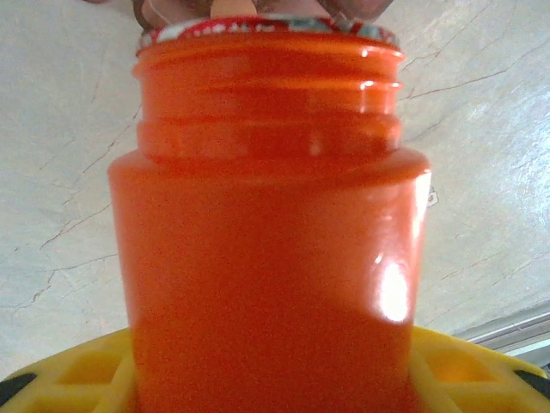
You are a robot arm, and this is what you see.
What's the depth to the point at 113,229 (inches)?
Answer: It's roughly 5.1 inches from the lens.
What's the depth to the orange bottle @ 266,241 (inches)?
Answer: It's roughly 1.9 inches from the lens.
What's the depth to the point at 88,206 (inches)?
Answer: It's roughly 4.8 inches from the lens.
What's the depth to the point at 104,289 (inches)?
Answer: It's roughly 6.2 inches from the lens.
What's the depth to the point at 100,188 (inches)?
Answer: It's roughly 4.6 inches from the lens.
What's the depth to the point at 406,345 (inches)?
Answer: It's roughly 2.5 inches from the lens.
